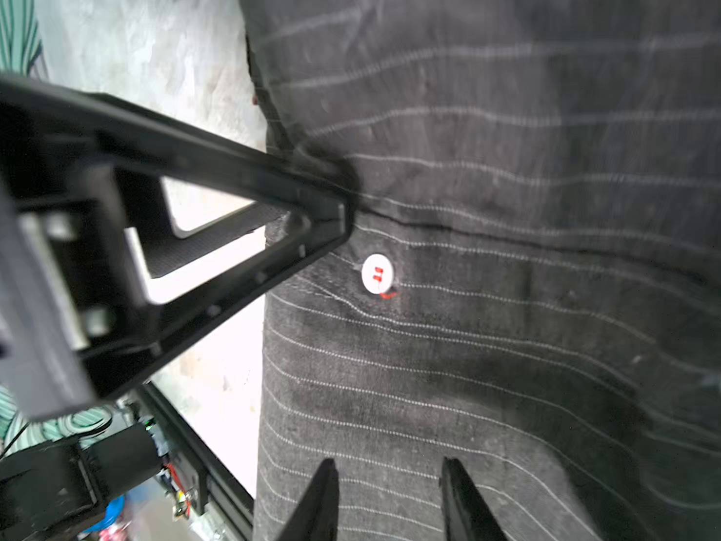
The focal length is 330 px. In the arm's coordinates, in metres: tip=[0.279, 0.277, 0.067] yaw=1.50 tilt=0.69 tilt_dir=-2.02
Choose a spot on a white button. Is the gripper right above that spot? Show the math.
White button: at (377, 273)
Going straight down, the gripper lands at: (431, 425)
Offset right in the picture ≈ -0.022 m
Offset up in the picture ≈ 0.050 m
Picture right, in the arm's axes = (cos(yaw), sin(yaw)) = (cos(1.50), sin(1.50)) = (0.071, 0.997)
Picture up, in the arm's axes = (-sin(yaw), cos(yaw)) = (-0.997, 0.071)
Move = offset right × picture right + offset up × picture up = -0.022 × (0.071, 0.997) + 0.050 × (-0.997, 0.071) = (-0.051, -0.018) m
Goal = tip + move = (0.279, 0.277) + (-0.051, -0.018) = (0.228, 0.259) m
Distance to move = √((-0.051)² + (-0.018)²) = 0.054 m
Lined up (within 0.02 m)? 0.054 ≥ 0.02, so no
